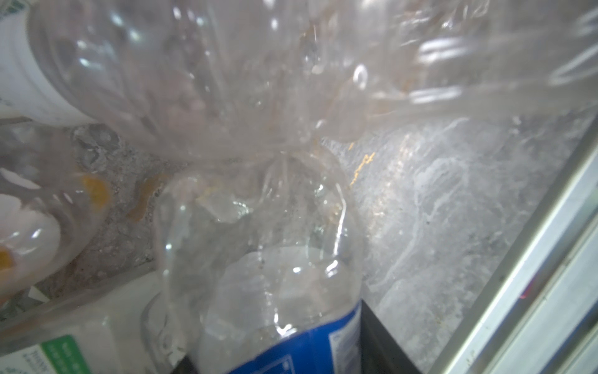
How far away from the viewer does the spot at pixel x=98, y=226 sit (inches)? About 4.5 inches.
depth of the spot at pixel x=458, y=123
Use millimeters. About 87 millimeters.
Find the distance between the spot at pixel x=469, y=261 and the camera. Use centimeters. About 9.8 centimeters.
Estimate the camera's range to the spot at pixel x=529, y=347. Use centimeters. About 10.3 centimeters.
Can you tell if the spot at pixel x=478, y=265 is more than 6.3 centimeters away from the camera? Yep.
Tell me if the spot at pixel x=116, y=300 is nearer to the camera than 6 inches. Yep.
